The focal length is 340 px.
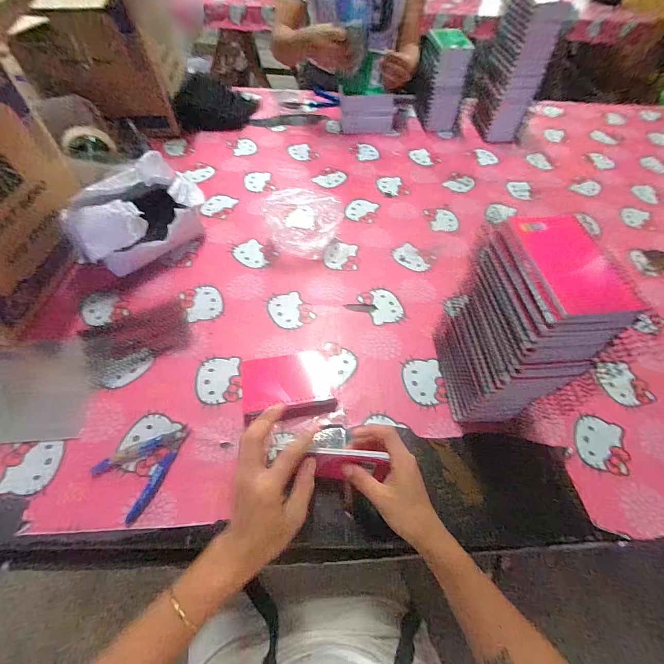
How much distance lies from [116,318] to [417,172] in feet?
2.487

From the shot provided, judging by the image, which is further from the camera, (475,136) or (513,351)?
(475,136)

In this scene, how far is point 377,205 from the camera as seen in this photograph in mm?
780

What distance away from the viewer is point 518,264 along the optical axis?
0.341 meters

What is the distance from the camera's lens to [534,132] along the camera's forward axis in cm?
97.4

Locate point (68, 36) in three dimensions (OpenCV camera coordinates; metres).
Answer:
(-0.564, -0.633, 0.725)

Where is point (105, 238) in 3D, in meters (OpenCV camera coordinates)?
(-0.363, -0.150, 0.543)

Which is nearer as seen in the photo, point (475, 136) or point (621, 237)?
point (621, 237)

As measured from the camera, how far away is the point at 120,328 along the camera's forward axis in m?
0.567

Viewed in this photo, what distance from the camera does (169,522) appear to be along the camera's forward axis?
1.358ft

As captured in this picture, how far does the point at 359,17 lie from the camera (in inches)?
31.18

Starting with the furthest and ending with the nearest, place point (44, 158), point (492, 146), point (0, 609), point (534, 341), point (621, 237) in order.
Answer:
point (0, 609)
point (492, 146)
point (621, 237)
point (44, 158)
point (534, 341)

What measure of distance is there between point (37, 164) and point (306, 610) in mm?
797

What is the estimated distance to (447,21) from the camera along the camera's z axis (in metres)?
1.835

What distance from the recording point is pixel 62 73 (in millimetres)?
771

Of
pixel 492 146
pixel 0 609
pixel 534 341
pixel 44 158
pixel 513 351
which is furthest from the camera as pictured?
pixel 0 609

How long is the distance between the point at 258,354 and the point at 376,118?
783mm

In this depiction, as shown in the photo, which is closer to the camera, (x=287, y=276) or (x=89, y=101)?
(x=287, y=276)

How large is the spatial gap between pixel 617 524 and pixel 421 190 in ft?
2.374

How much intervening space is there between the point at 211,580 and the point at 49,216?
60.9 centimetres

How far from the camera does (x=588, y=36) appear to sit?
5.848ft

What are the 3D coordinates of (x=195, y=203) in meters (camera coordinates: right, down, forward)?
(-0.261, -0.246, 0.647)

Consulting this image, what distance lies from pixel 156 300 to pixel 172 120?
564 millimetres
